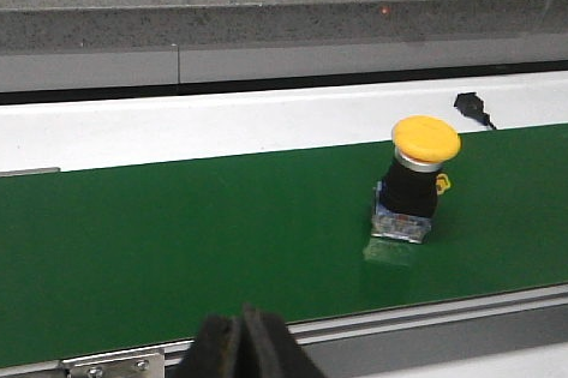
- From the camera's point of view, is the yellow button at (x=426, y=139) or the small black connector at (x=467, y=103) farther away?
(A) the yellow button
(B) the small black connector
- B
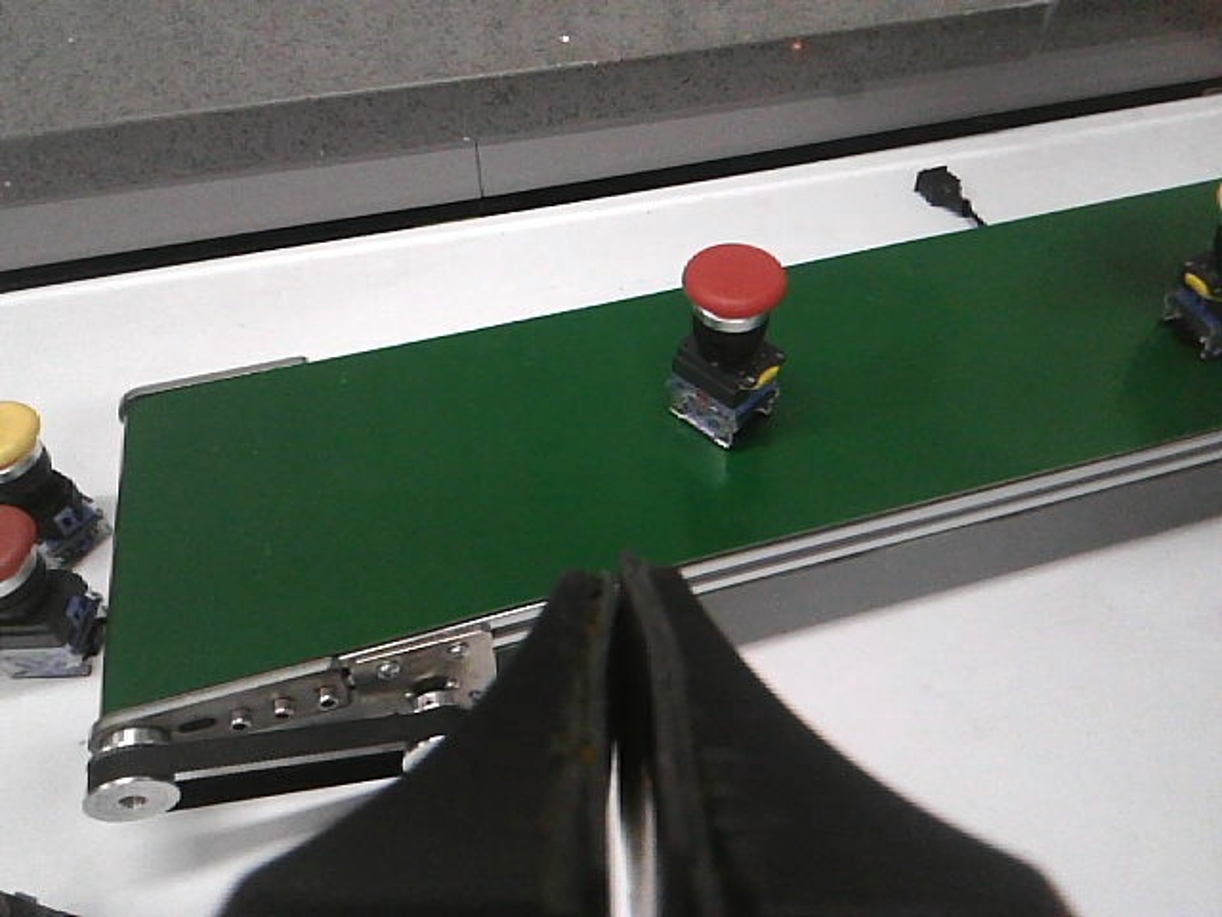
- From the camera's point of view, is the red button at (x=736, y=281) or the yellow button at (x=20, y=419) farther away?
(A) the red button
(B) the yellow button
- B
